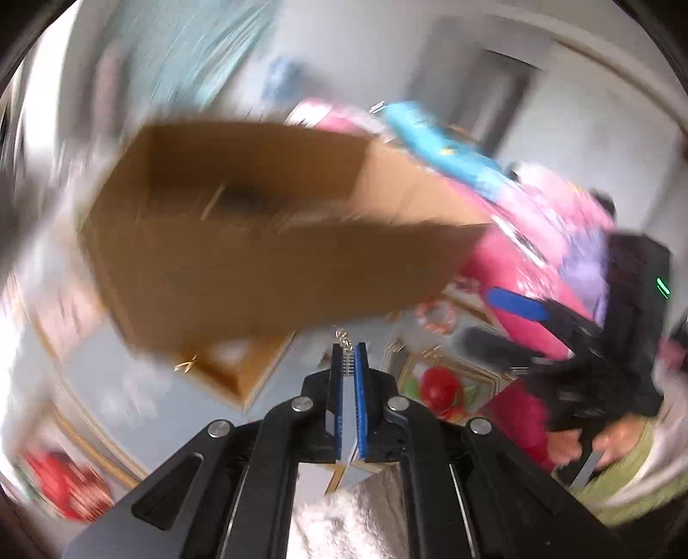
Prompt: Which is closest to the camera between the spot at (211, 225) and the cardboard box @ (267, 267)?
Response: Between the spot at (211, 225) and the cardboard box @ (267, 267), the one closer to the camera is the spot at (211, 225).

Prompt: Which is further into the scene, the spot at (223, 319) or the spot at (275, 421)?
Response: Between the spot at (223, 319) and the spot at (275, 421), the greater distance from the camera belongs to the spot at (223, 319).

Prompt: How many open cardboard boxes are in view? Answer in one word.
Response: One

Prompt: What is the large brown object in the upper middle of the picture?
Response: An open cardboard box

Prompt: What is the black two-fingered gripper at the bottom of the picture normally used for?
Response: It is used for grasping and holding objects.

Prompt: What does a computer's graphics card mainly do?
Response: It processes and produces the images shown on the screen.

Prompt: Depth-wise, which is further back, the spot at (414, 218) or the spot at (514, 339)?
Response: Comparing the spot at (514, 339) and the spot at (414, 218), the more distant object is the spot at (514, 339).

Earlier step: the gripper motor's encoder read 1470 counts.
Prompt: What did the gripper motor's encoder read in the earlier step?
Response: It read 1470 counts.

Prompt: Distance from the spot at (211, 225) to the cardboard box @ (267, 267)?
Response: The 3D distance between the cardboard box @ (267, 267) and the spot at (211, 225) comes to 39 mm.

